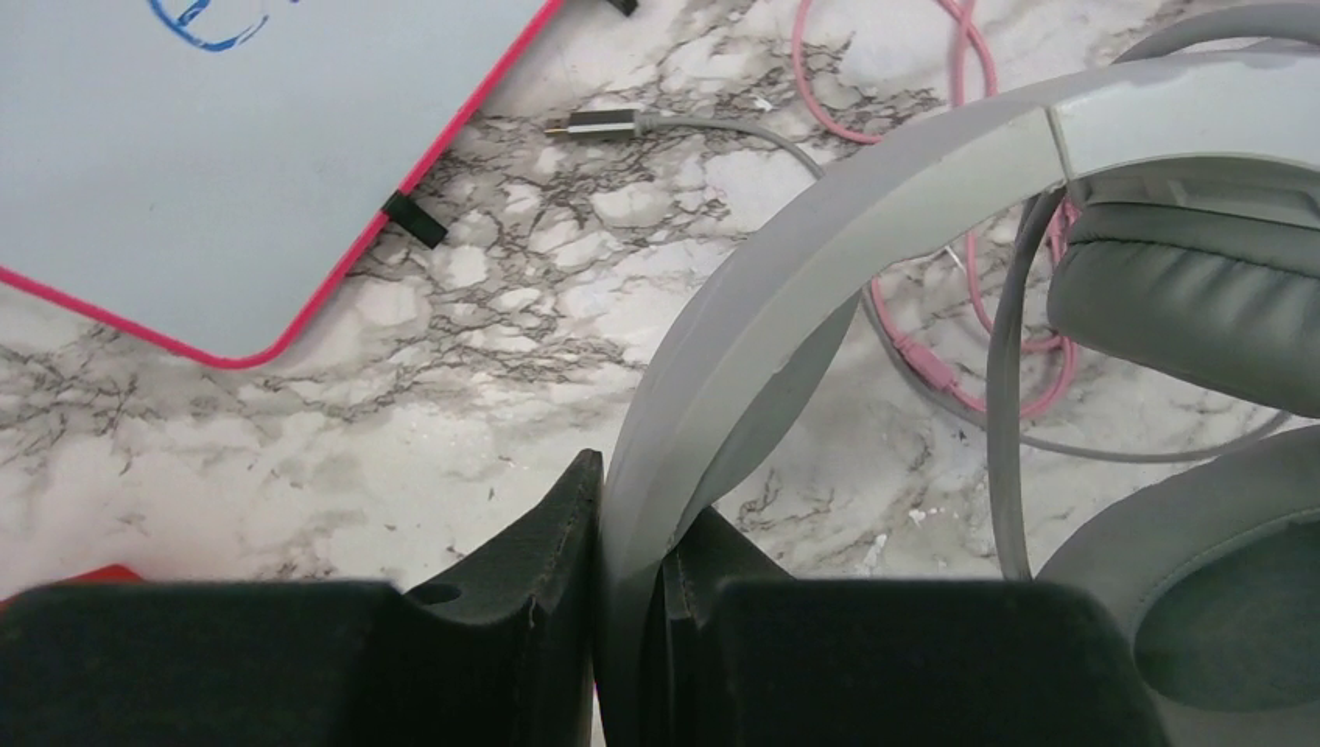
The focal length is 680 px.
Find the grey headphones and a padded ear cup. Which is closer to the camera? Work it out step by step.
Grey headphones: pixel (1176, 143), depth ≈ 7.8 cm
Padded ear cup: pixel (1185, 288), depth ≈ 10.0 cm
Compare the depths: 7.8 < 10.0
Closer to the camera: grey headphones
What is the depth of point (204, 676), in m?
0.03
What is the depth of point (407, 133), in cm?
30.8
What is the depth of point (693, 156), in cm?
34.2
